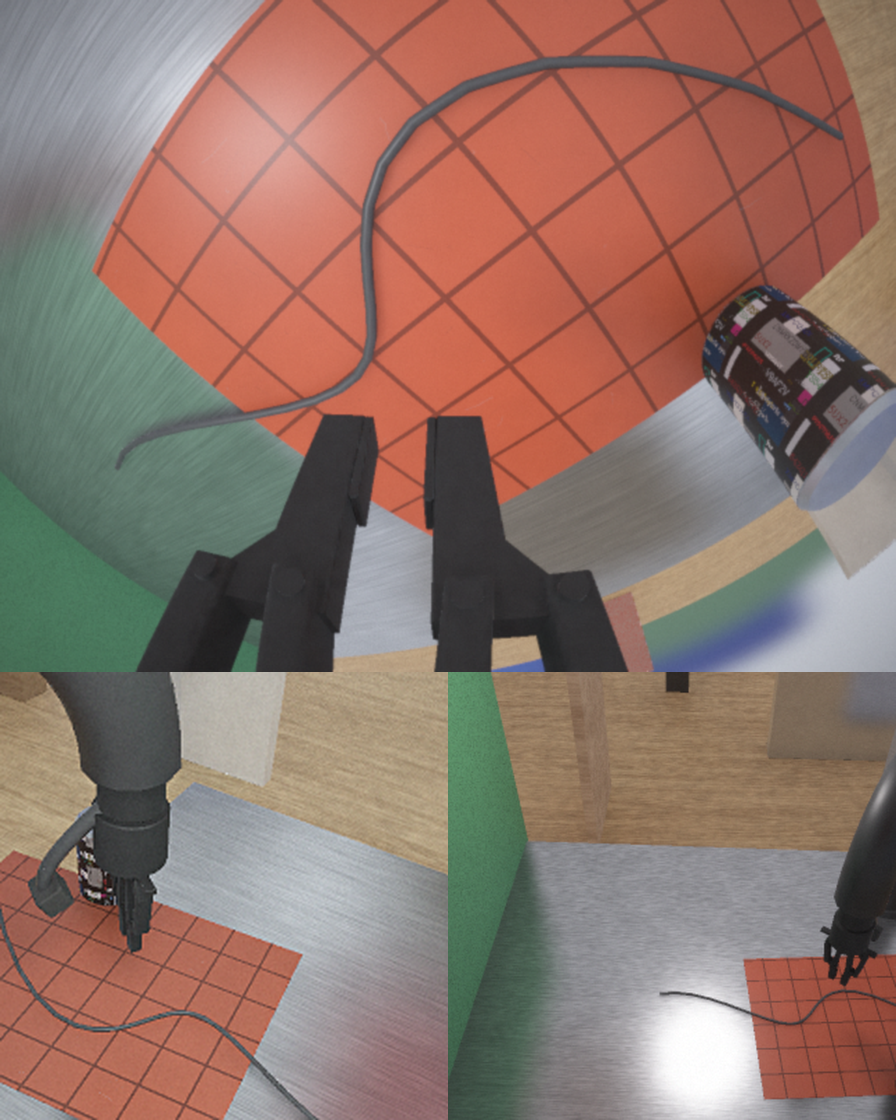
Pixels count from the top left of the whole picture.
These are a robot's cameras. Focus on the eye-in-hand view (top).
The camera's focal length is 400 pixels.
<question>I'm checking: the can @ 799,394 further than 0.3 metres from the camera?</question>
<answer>no</answer>
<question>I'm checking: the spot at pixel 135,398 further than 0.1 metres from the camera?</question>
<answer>yes</answer>
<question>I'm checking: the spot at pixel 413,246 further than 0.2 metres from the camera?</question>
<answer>no</answer>
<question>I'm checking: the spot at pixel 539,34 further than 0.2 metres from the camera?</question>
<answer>no</answer>
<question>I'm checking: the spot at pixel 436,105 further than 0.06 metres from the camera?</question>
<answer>yes</answer>
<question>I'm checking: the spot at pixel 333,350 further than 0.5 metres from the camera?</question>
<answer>no</answer>
